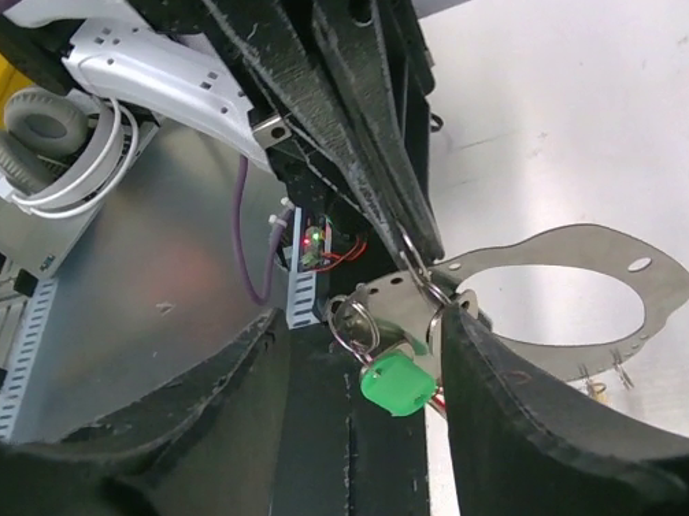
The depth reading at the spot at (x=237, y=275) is 60.0 cm.
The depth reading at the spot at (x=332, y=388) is 48.5 cm.
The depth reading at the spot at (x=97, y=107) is 79.0 cm.
